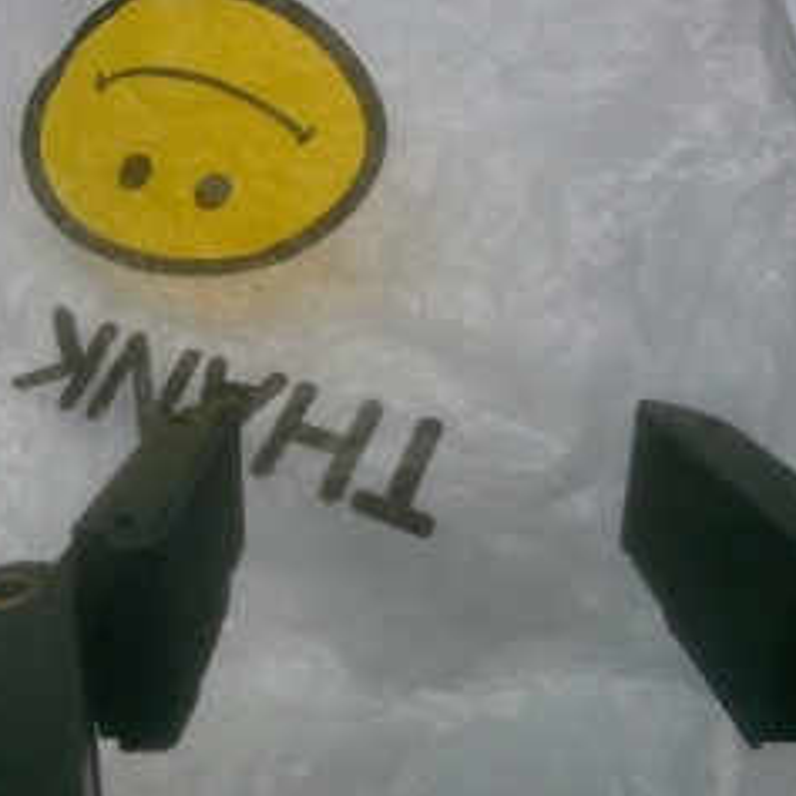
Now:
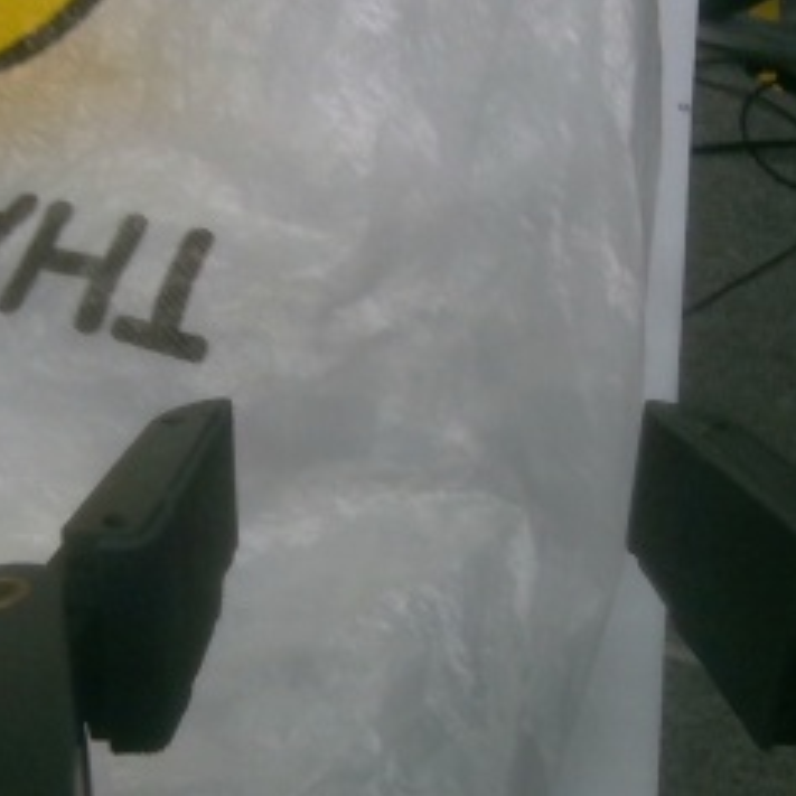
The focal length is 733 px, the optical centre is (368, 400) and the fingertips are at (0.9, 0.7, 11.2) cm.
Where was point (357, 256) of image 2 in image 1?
[574, 456]
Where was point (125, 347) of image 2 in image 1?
[362, 518]
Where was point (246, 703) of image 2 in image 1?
out of view
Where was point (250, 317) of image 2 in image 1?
[474, 501]
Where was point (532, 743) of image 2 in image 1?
out of view
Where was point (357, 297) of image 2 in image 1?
[571, 491]
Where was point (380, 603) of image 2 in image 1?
[597, 791]
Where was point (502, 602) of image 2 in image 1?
out of view
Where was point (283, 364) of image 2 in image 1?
[500, 545]
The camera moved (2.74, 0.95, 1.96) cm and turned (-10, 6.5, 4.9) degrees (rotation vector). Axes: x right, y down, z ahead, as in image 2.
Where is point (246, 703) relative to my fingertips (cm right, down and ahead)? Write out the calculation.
In image 1: out of view, so can't triangulate
Depth: about 14.2 cm
Right of the camera = (x - centre x) * depth / focal length = (246 - 368) * 14.2 / 733 = -2.4 cm
Down from the camera = (y - centre y) * depth / focal length = (703 - 400) * 14.2 / 733 = 5.9 cm
Offset = (right, down, depth) - fingertips = (-2.4, 5.9, 14.2) - (0.9, 0.7, 11.2) = (-3.3, 5.2, 3.0) cm
Would the fingertips close on that exact spot? no
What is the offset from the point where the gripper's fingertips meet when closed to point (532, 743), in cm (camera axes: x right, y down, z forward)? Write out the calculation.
In image 1: out of view, so can't triangulate
Depth: about 14.4 cm
Right of the camera = (x - centre x) * depth / focal length = (532 - 368) * 14.4 / 733 = 3.2 cm
Down from the camera = (y - centre y) * depth / focal length = (743 - 400) * 14.4 / 733 = 6.7 cm
Offset = (right, down, depth) - fingertips = (3.2, 6.7, 14.4) - (0.9, 0.7, 11.2) = (2.3, 6.0, 3.2) cm
Would the fingertips close on that exact spot? no
